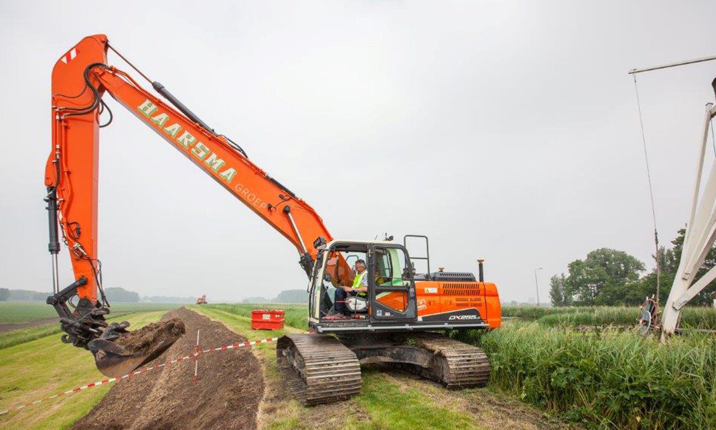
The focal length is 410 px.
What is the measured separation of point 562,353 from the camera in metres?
6.44

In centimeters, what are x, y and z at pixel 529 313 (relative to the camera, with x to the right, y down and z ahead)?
(1511, 870, 3606)

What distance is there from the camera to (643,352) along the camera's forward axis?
5.65 m

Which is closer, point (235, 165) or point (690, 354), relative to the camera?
point (690, 354)

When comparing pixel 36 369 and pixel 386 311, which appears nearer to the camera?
pixel 386 311

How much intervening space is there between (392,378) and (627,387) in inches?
164

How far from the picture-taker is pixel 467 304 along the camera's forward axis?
8.30m

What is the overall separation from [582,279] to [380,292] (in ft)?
248

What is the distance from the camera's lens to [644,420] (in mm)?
4953

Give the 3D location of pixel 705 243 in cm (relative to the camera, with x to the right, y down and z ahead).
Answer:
(919, 75, 1083)

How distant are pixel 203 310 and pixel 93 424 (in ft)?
121

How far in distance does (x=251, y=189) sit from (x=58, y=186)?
11.3 ft

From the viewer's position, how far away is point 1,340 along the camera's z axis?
1029 inches

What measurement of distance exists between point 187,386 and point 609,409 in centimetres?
1047

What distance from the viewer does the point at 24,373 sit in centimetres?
1605

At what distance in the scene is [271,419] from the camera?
6215 millimetres

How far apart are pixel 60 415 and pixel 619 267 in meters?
82.4

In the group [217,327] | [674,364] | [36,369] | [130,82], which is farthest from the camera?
[217,327]

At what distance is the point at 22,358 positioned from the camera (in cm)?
1920

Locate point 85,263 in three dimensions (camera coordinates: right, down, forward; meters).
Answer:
(-4.86, 0.86, 7.29)

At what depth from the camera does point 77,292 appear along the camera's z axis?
704 centimetres

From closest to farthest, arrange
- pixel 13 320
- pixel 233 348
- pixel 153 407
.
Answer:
pixel 153 407 < pixel 233 348 < pixel 13 320

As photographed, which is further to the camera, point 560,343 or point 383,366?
point 383,366
